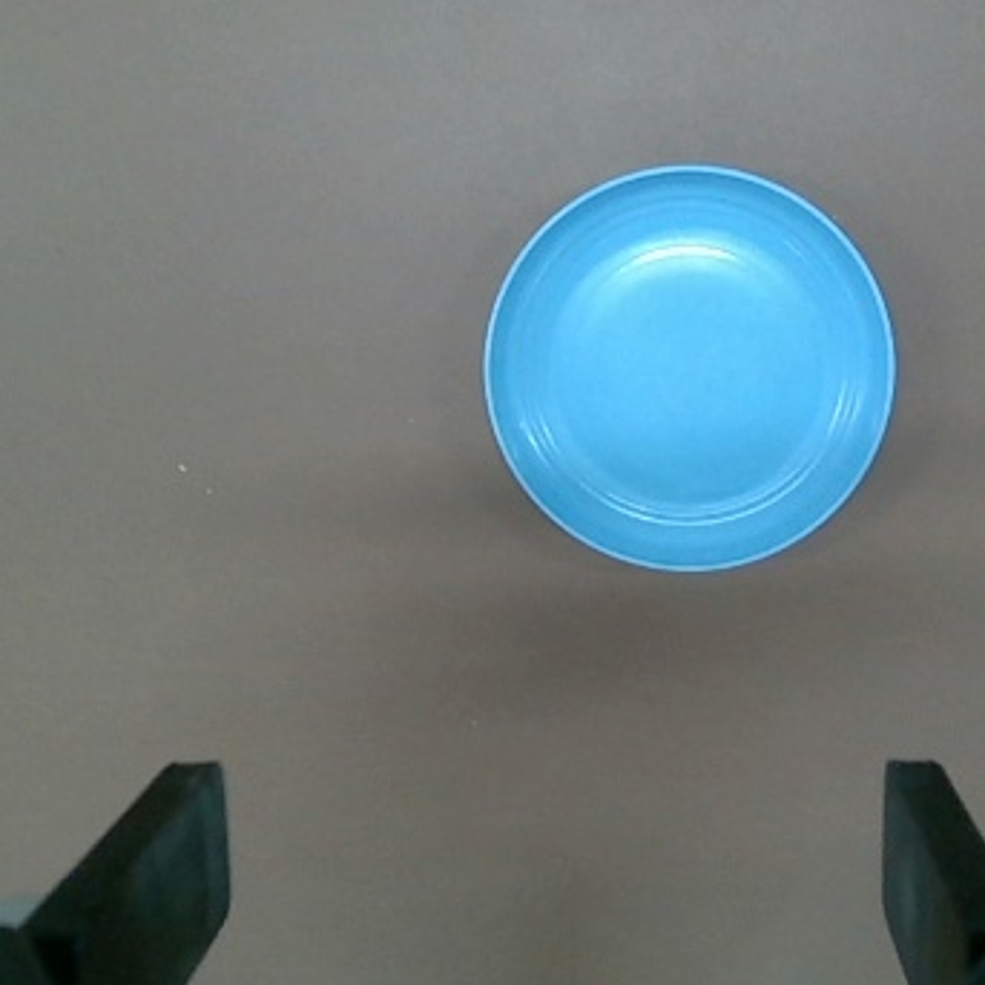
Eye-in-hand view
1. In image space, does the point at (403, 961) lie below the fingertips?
yes
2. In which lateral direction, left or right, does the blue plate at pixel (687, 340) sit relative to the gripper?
right
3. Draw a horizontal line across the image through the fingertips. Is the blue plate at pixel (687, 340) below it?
no
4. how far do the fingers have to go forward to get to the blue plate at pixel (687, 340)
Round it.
39 centimetres
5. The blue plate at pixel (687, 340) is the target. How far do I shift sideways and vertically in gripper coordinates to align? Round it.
right by 4 centimetres, then up by 4 centimetres
